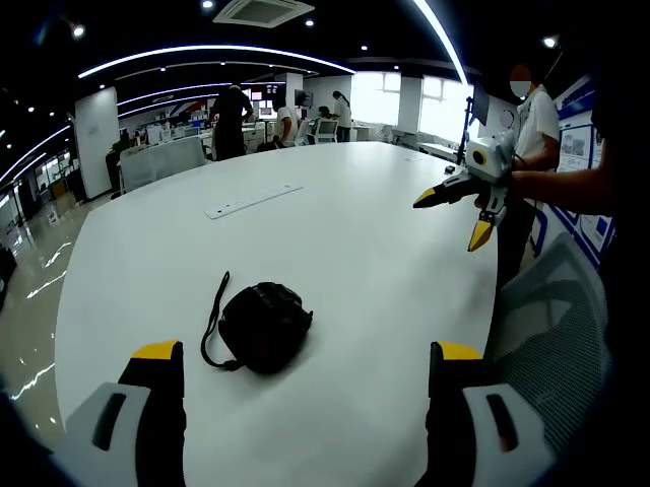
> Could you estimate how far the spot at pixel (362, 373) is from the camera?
20.9 centimetres.
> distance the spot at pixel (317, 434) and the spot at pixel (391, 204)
57.6 centimetres.
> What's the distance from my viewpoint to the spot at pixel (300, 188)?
67.6 centimetres.
